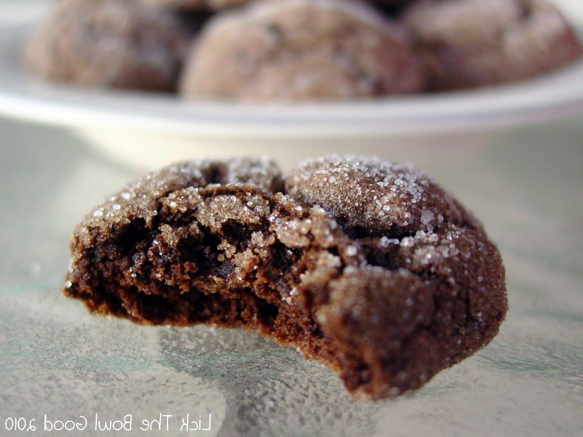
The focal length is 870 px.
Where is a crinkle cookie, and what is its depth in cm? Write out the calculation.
Location: (302, 263)
Edge pixels: (74, 232), (505, 295)
Span in pixels = sqrt((505 - 74)^2 + (295 - 232)^2) = 436 px
Real span ≈ 4.7 cm
Distance from the camera = focal length * real span / span in pixels = 870 * 4.7 / 436 = 9.4 cm
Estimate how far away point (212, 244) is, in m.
0.097
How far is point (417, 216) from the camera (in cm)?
9.4
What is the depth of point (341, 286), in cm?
8.3
